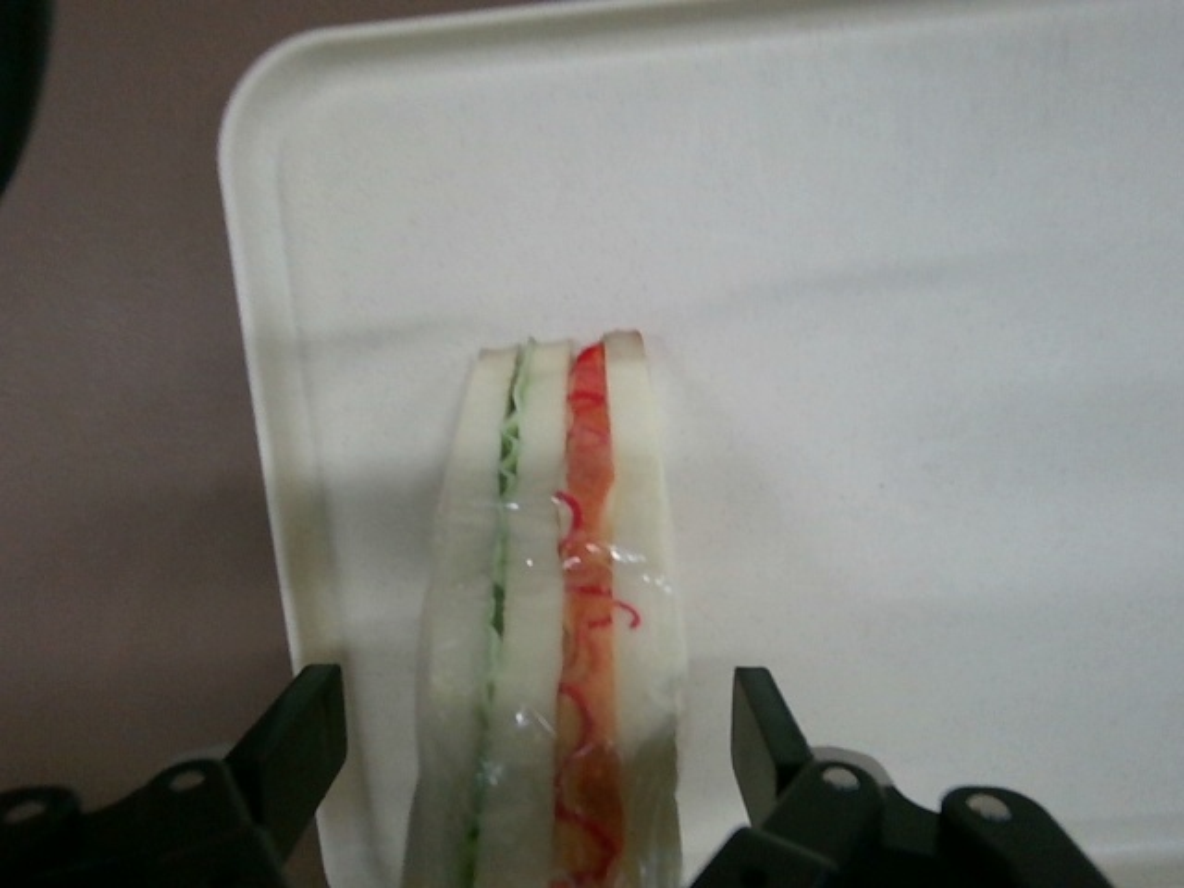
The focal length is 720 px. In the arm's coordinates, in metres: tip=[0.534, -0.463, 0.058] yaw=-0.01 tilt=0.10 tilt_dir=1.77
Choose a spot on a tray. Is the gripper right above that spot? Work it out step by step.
Tray: at (888, 278)
Going straight down, the gripper lands at: (543, 683)
Offset right in the image ≈ 0.097 m
Offset up in the image ≈ 0.099 m
Image right, in the arm's axes = (cos(yaw), sin(yaw)) = (cos(-0.01), sin(-0.01)) = (1.000, -0.010)
Image up, in the arm's axes = (-sin(yaw), cos(yaw)) = (0.010, 1.000)
Move = offset right * image right + offset up * image up = 0.097 * (1.000, -0.010) + 0.099 * (0.010, 1.000) = (0.098, 0.098) m
Target = tip + move = (0.534, -0.463) + (0.098, 0.098) = (0.632, -0.365) m
Length of the move = sqrt(0.098^2 + 0.098^2) = 0.139 m
Lined up (within 0.02 m)? 0.139 >= 0.02, so no
